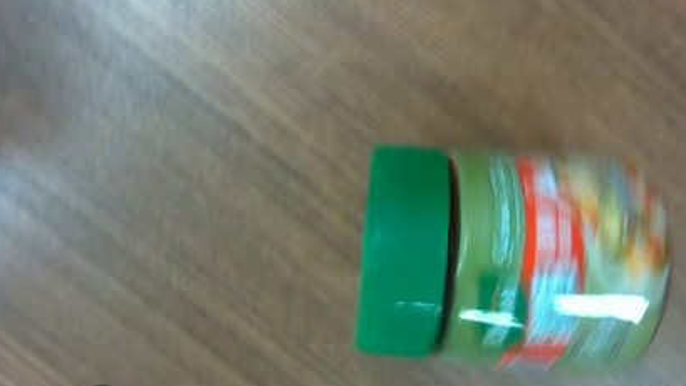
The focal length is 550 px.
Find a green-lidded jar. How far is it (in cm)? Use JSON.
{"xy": [517, 260], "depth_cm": 13.8}
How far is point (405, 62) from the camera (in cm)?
19.8
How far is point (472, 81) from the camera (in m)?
0.199
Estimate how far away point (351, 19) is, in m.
0.196
